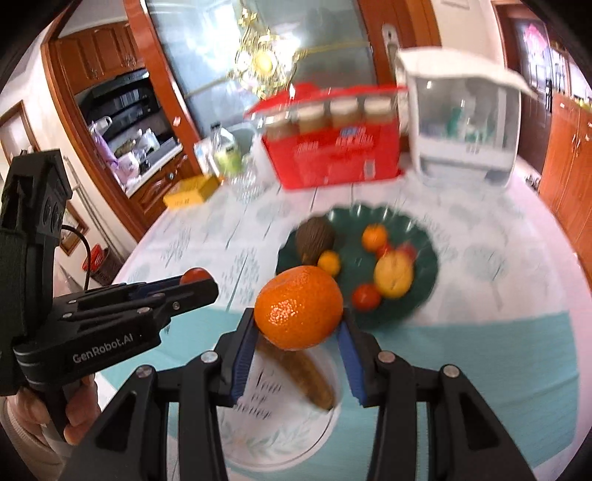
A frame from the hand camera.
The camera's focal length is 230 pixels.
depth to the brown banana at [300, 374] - 22.1 centimeters.
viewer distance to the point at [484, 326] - 21.1 centimeters.
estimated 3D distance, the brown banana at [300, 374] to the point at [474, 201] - 45.8 centimeters.
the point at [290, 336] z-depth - 9.7 centimeters.
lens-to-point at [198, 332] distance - 32.5 centimeters.
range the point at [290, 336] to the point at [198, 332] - 29.0 centimeters.
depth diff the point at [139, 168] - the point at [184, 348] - 91.7 centimeters.
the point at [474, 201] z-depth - 35.5 centimeters.
